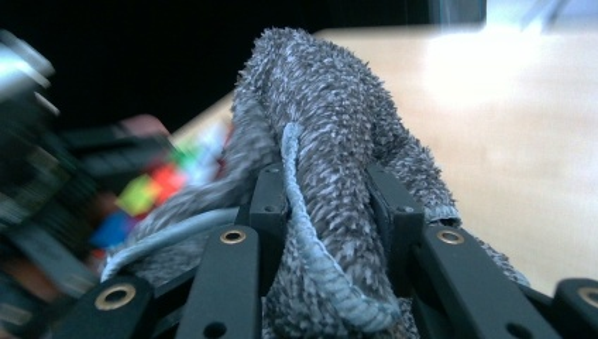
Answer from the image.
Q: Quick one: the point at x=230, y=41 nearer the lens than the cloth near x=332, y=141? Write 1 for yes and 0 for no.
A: 0
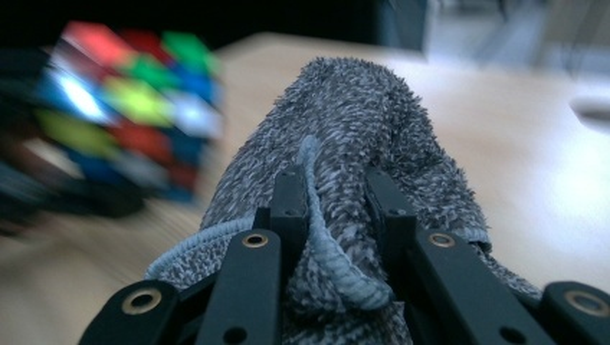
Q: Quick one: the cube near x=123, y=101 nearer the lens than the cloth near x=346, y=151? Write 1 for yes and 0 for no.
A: 0
